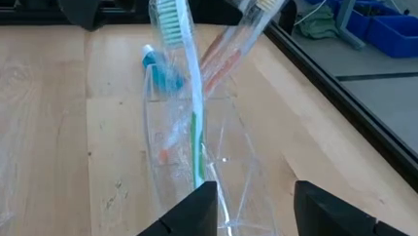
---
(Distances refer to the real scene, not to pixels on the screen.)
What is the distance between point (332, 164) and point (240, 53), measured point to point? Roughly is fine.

16 centimeters

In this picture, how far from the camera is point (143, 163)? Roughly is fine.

29 centimeters

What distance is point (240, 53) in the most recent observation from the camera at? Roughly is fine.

25 centimeters

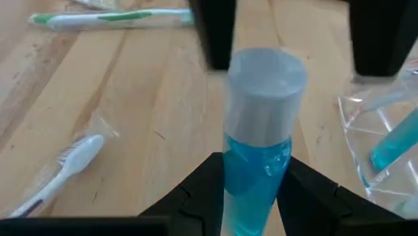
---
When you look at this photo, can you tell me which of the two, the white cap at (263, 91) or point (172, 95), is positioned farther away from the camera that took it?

point (172, 95)

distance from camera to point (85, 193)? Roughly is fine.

18 centimeters

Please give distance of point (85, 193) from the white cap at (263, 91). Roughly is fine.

16 centimeters

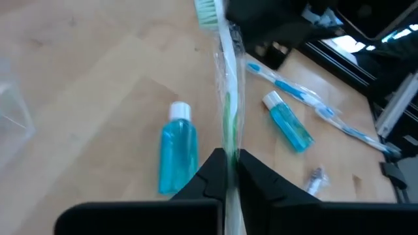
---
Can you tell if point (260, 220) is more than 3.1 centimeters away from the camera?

yes

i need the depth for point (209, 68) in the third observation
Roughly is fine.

30 centimeters

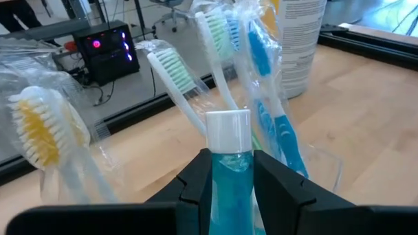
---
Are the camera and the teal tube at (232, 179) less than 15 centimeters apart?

yes

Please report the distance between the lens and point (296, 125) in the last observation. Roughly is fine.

31 centimeters

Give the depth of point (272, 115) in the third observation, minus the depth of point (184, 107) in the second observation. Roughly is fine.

5 centimeters

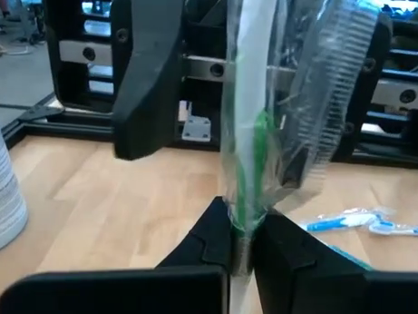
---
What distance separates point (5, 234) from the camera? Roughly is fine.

32 centimeters

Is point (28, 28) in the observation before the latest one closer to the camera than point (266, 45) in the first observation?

no

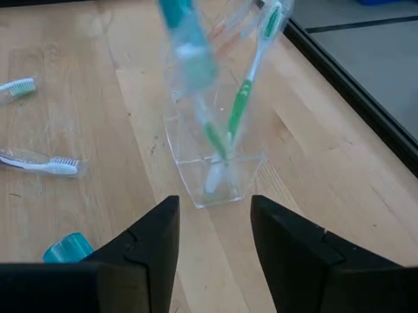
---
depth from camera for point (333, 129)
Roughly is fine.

38 centimeters

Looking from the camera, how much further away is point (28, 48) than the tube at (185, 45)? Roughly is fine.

21 centimeters

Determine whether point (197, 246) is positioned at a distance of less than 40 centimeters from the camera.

yes

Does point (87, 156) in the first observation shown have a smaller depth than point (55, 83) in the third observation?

no

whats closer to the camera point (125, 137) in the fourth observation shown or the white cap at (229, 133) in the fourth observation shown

the white cap at (229, 133) in the fourth observation shown

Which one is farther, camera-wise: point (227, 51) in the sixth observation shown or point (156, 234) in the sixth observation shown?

point (227, 51) in the sixth observation shown

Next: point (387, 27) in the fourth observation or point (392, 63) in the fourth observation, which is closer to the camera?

point (392, 63) in the fourth observation

